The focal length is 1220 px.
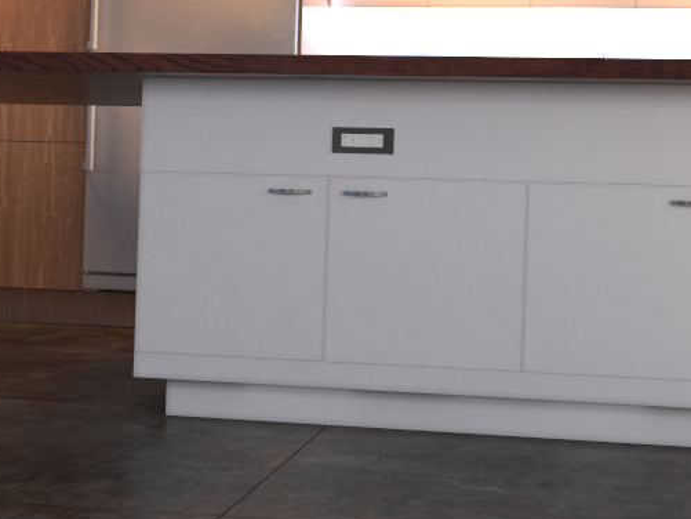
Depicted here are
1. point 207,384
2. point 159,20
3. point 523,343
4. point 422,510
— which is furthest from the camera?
point 159,20

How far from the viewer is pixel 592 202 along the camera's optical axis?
120 inches

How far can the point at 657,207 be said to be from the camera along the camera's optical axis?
9.93ft

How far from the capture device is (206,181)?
3.25 meters

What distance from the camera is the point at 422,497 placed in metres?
2.49

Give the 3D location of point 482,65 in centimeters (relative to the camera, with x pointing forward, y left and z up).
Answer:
(298, -34, 48)

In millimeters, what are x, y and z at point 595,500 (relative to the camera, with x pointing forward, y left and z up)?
(2502, -510, -490)

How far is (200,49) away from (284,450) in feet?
9.32

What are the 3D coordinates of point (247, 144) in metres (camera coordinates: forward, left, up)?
(3.22, 0.26, 0.30)

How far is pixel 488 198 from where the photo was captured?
3.11m

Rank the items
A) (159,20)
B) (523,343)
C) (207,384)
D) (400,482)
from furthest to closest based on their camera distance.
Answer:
(159,20), (207,384), (523,343), (400,482)

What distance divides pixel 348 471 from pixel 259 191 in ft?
2.80

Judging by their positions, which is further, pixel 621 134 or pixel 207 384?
pixel 207 384

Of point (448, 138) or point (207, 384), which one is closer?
point (448, 138)

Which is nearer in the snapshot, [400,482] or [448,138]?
[400,482]

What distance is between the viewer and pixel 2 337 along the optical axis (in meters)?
5.05

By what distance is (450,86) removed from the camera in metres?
3.11

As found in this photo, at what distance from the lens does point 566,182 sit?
3.07 meters

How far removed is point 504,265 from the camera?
311 centimetres

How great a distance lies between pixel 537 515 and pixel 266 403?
110 cm

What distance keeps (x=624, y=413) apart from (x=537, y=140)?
2.40 feet

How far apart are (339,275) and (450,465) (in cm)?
63

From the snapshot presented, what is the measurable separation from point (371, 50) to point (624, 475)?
370 centimetres
